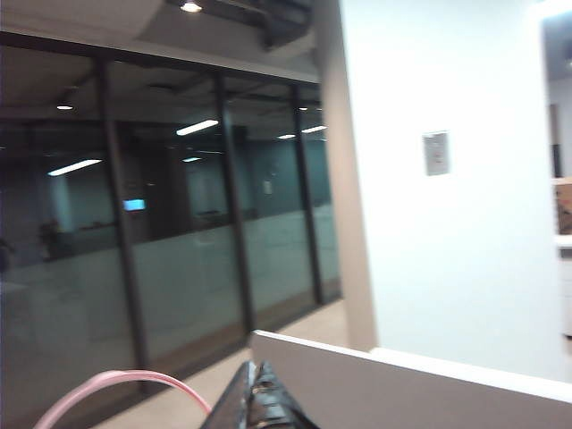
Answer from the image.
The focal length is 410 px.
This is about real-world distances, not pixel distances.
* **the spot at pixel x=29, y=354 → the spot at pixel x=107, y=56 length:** 2.1 metres.
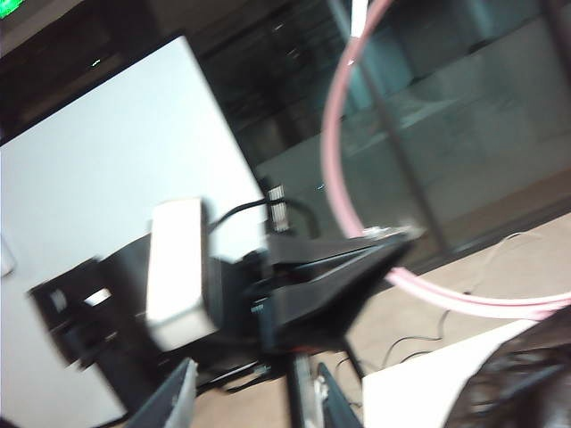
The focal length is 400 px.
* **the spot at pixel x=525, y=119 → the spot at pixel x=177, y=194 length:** 2.4 metres.
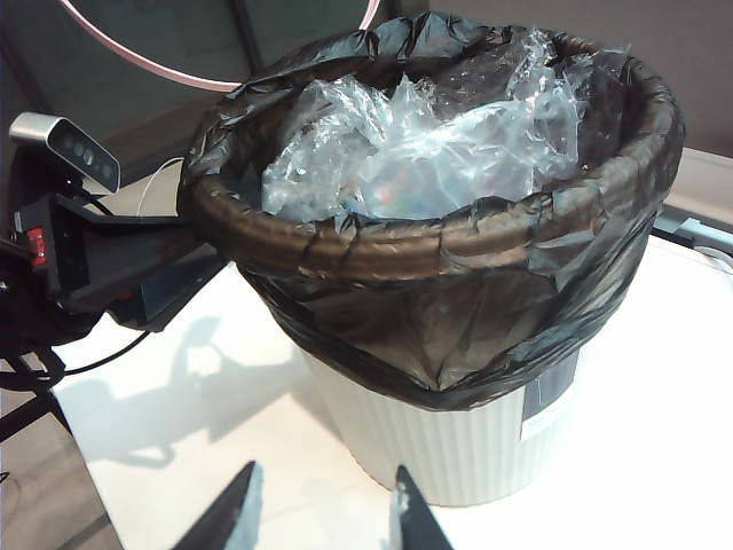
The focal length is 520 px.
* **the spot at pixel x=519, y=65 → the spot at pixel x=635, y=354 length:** 0.3 metres.
